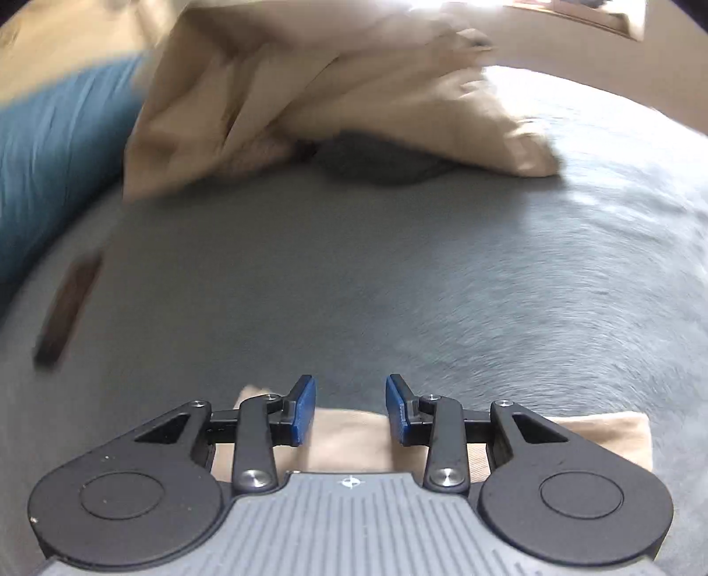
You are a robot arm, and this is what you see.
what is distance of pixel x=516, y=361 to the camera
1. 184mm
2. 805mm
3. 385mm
1.
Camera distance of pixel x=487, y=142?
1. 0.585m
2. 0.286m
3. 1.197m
2.
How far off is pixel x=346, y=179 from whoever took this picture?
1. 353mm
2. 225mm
1.
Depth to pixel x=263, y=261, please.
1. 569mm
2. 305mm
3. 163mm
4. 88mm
2.
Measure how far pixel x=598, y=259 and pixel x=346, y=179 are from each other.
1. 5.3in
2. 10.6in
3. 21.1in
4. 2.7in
2.
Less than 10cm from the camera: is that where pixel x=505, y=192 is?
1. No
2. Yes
1.
